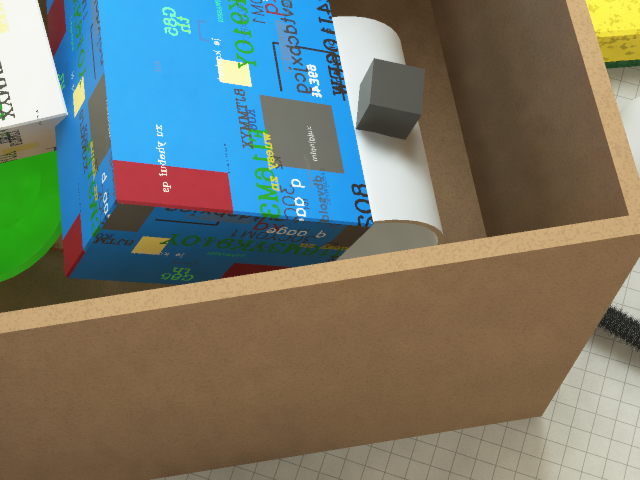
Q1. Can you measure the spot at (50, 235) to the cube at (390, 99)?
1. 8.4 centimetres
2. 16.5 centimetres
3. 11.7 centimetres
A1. 2. 16.5 centimetres

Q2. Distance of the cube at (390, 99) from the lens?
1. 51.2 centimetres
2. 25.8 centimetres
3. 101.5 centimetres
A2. 1. 51.2 centimetres

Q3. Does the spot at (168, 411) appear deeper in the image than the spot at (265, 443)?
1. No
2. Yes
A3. 1. No

